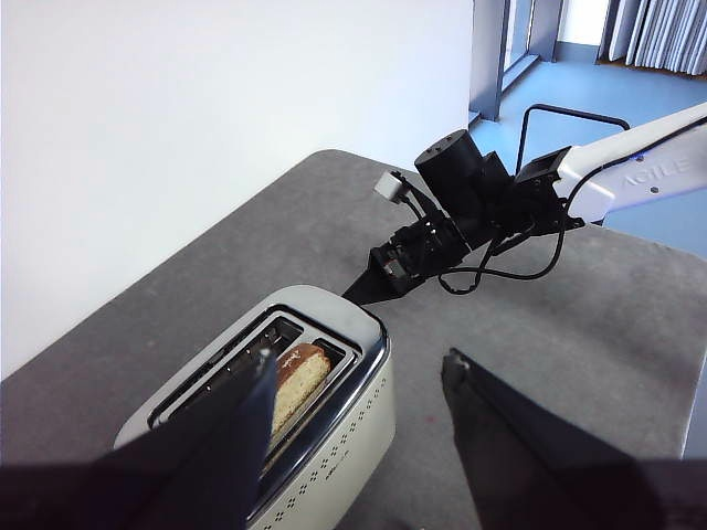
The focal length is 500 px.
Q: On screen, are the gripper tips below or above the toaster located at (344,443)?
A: above
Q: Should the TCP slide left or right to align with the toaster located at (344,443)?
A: left
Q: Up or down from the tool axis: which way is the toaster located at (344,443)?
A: down
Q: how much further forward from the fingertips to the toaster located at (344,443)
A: 10 in
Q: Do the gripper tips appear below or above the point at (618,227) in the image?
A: below
